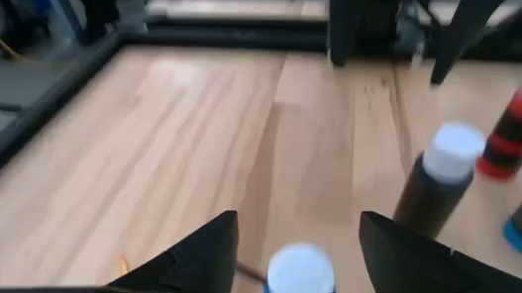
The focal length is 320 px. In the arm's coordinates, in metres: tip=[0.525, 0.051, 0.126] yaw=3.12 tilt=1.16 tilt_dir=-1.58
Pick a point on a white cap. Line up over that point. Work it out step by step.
White cap: at (301, 281)
Going straight down, the gripper lands at: (300, 271)
Error right in the image ≈ 0.000 m
Error up in the image ≈ -0.004 m
Image right, in the arm's axes = (cos(yaw), sin(yaw)) = (cos(3.12), sin(3.12)) = (-1.000, 0.022)
Image up, in the arm's axes = (-sin(yaw), cos(yaw)) = (-0.022, -1.000)
Move = error right · image right + error up · image up = 0.000 · (-1.000, 0.022) + (-0.004) · (-0.022, -1.000) = (0.000, 0.004) m
Target = tip + move = (0.525, 0.051) + (0.000, 0.004) = (0.525, 0.055) m
Length of the move = √(0.000² + 0.004²) = 0.004 m
Already lined up (within 0.02 m)? 0.004 < 0.02, so yes
